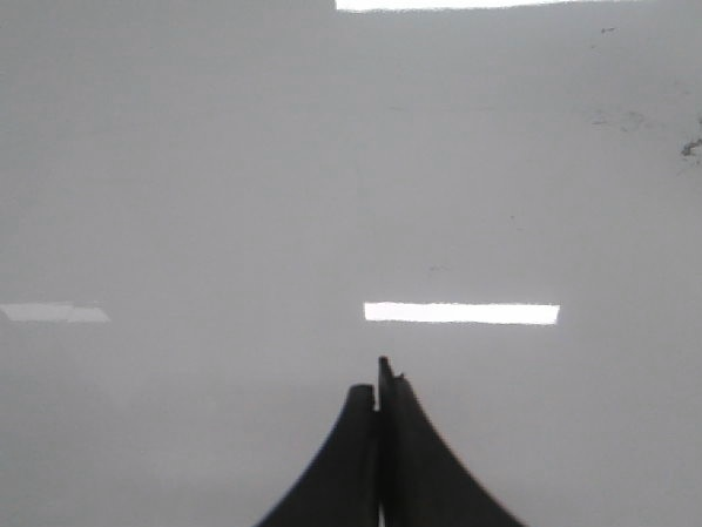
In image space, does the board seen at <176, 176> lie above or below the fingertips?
The board seen at <176, 176> appears above the fingertips in the frame.
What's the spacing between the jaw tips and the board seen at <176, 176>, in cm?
It measures 28.3 centimeters.
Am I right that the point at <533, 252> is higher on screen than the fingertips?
Yes.
